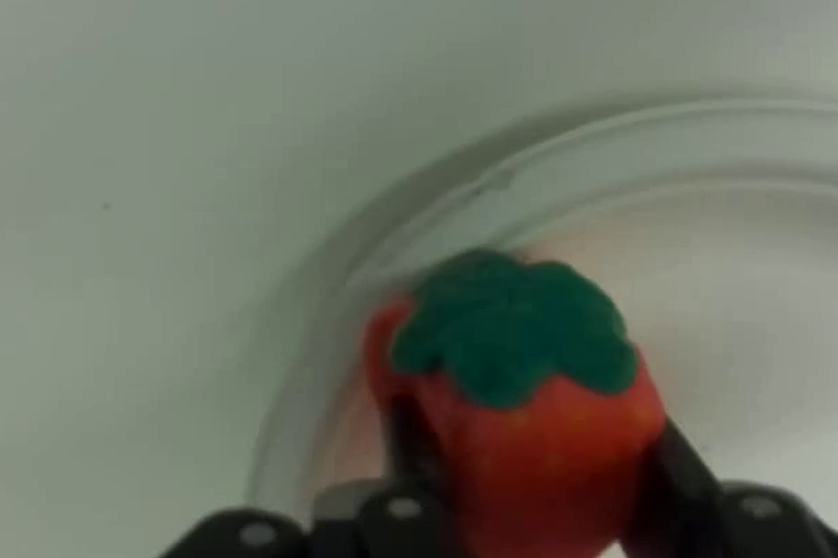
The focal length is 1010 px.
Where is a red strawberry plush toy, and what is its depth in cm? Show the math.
Pixel: (499, 345)
Opposite edges: (443, 460), (628, 343)
Size in pixels = √((628 − 443)² + (460 − 343)²) = 219 px
Actual size ≈ 3.4 cm
Distance from the camera = focal length × actual size ÷ size in pixels = 1010 × 3.4 ÷ 219 = 15.7 cm
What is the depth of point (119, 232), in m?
0.205
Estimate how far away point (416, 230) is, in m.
0.192
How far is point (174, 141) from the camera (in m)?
0.199
